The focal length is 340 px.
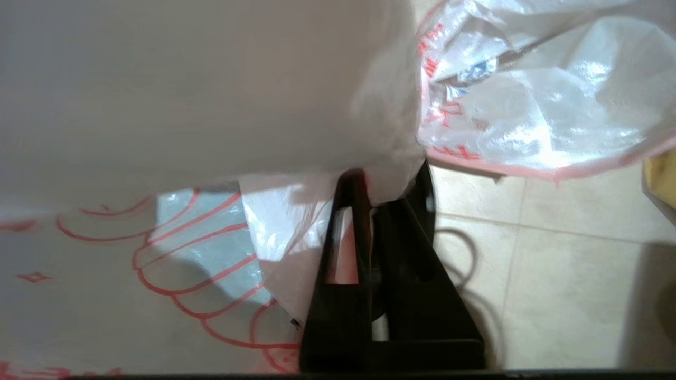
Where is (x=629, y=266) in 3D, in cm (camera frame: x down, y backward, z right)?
(11.7, -51.0, 45.0)

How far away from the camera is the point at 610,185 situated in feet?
1.652

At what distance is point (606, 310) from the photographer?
0.522 metres

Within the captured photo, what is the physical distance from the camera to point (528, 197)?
524mm

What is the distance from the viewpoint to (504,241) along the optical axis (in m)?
0.537

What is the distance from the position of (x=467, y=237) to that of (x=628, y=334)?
29.0 cm

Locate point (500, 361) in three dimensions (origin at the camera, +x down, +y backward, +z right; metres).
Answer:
(0.288, -0.560, 0.273)

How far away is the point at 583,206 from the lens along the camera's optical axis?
1.682 ft

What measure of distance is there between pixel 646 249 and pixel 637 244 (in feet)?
0.051

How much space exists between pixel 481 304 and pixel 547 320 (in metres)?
0.105

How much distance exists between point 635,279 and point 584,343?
12.6 cm

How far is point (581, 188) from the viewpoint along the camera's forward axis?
512 mm

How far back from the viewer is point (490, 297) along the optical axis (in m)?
0.548

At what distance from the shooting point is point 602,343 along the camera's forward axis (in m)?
0.527

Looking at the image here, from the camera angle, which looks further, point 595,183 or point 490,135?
point 595,183

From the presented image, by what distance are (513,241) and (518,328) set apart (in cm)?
14.5

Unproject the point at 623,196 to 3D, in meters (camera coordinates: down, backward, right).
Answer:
(0.009, -0.502, 0.433)

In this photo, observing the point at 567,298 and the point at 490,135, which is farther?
the point at 567,298

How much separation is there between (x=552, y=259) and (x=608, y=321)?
131mm

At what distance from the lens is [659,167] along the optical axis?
0.461 m

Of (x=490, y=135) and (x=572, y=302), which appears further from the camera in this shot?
(x=572, y=302)
